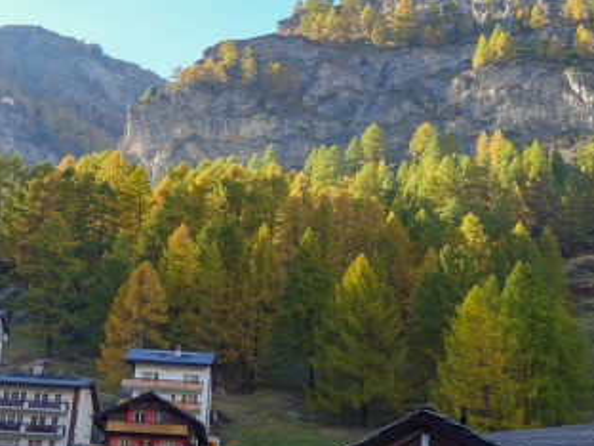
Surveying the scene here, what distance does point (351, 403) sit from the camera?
7040 cm

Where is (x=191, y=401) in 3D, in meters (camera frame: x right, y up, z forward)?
(-7.71, -12.95, 70.64)

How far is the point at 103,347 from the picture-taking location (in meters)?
78.3

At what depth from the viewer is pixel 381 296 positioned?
75149 millimetres

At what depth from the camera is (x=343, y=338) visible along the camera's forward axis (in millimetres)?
72546

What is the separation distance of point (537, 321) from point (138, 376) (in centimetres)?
2868

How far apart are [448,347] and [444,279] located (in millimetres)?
12696

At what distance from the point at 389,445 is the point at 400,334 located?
6010 centimetres

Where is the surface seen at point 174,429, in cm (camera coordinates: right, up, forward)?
(-823, -1382, 6493)

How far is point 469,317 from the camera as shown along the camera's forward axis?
65588 mm

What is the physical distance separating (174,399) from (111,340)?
35.4 ft

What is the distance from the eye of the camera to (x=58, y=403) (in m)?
68.3

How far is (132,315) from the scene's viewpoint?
79.3 metres

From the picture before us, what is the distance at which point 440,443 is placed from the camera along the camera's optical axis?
16799 millimetres

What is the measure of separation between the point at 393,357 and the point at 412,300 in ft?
24.8

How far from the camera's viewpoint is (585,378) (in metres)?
67.1

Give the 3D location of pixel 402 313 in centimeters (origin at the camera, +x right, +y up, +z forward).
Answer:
(858, -742, 8012)

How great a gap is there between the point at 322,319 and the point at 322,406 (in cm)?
799

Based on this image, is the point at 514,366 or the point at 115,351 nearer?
the point at 514,366
